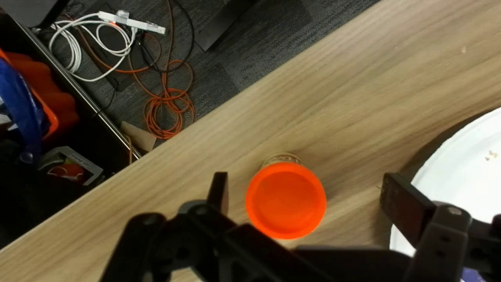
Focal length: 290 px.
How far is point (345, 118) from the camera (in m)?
0.220
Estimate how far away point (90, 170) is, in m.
1.244
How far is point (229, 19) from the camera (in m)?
1.170
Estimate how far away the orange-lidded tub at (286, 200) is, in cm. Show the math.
True size ≈ 5.2 cm
Edge pixels: (256, 172), (314, 229)
Size in the image = sqrt((314 - 256)^2 + (229 - 172)^2) = 81 px
Distance from the camera = focal length * true size / size in the image = 290 * 5.2 / 81 = 18.6 cm
